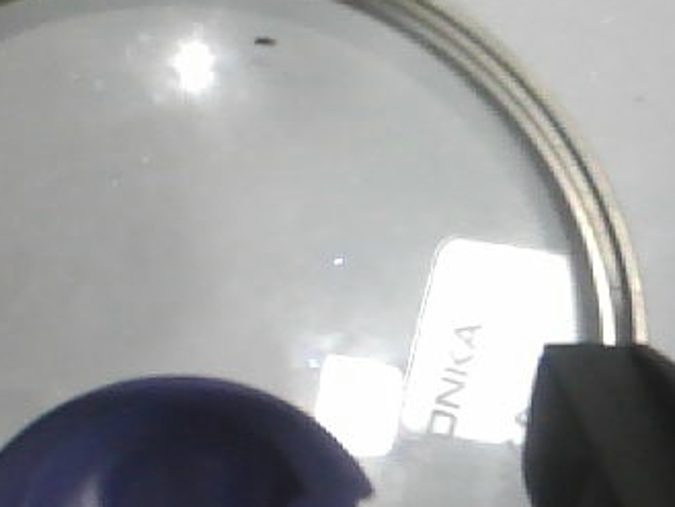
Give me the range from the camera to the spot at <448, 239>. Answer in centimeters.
Depth: 19 centimeters.

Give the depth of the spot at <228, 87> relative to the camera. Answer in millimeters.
Around 177 millimeters.

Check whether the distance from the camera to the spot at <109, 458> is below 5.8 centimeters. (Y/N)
N

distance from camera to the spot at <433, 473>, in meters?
It's 0.21 meters away.

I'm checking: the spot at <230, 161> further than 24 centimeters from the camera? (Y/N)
N

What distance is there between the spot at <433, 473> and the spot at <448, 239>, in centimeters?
Around 5 centimeters.

